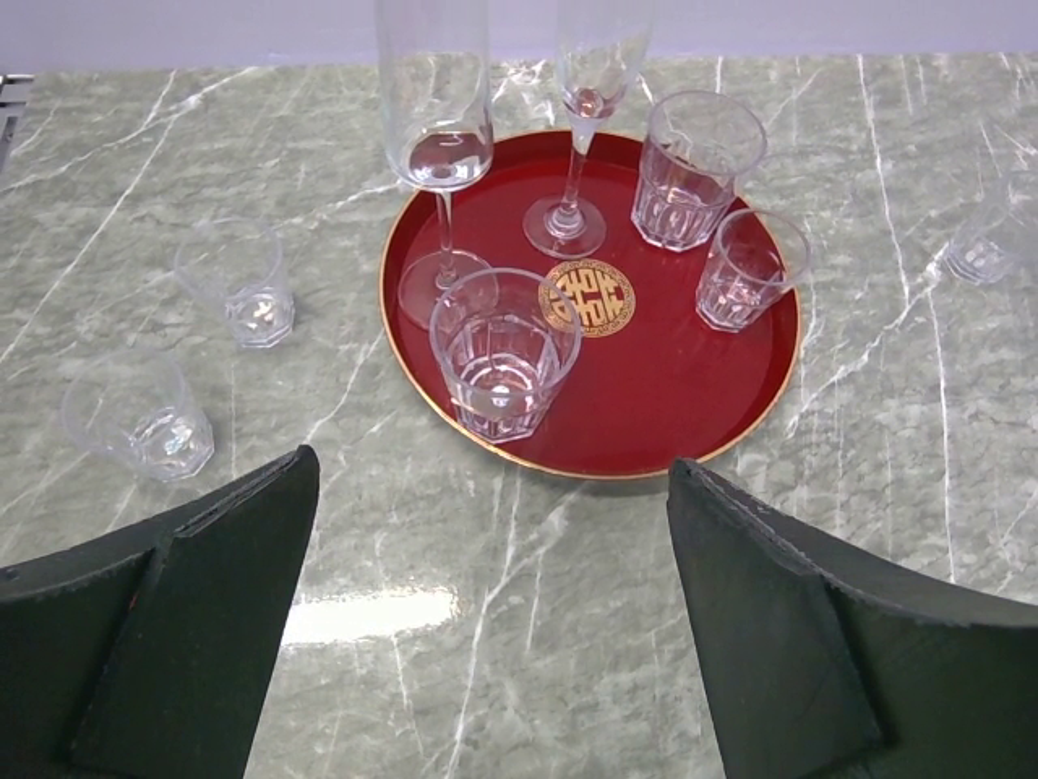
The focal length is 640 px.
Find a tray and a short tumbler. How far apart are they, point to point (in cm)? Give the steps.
Tray: pixel (660, 388), depth ~ 44.4 cm
Short tumbler: pixel (506, 333), depth ~ 41.9 cm
Offset across the image ~ 11.3 cm
Depth offset = 44.4 - 41.9 = 2.5 cm
Distance = sqrt(offset across the image**2 + depth offset**2) = sqrt(11.3**2 + 2.5**2) = 11.6 cm
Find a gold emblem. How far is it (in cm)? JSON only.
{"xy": [596, 288], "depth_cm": 47.8}
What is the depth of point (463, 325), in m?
0.393
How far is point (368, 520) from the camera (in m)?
0.392
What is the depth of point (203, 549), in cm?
9.7
